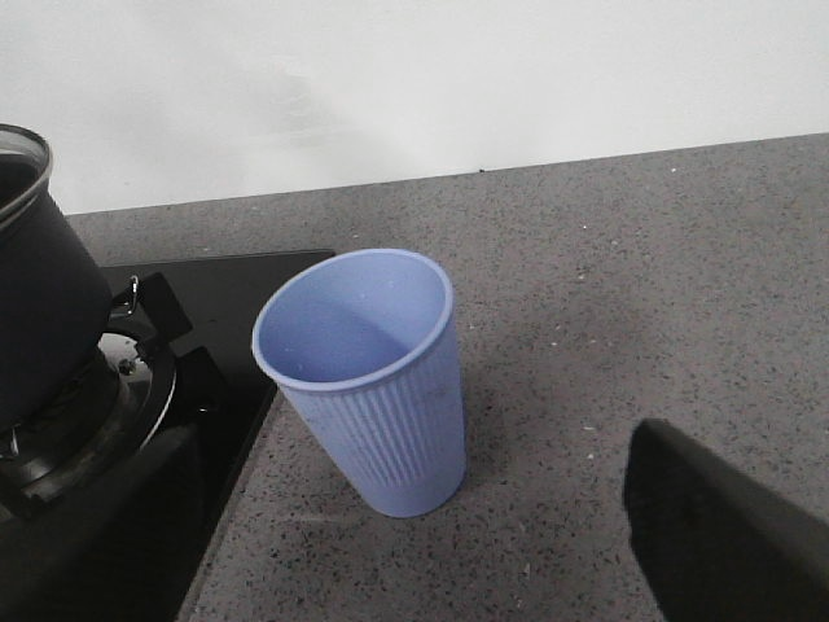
> Relative to the camera, where is the light blue ribbed cup? Axes are x right, y down, z forward; units are meters.
(-0.030, 0.019, 0.299)
> To reach the metal-rimmed lid, what x, y, z offset in meters should be added to the fingertip position? Axes are the camera's: x right, y down, z forward.
(-0.204, -0.110, 0.221)
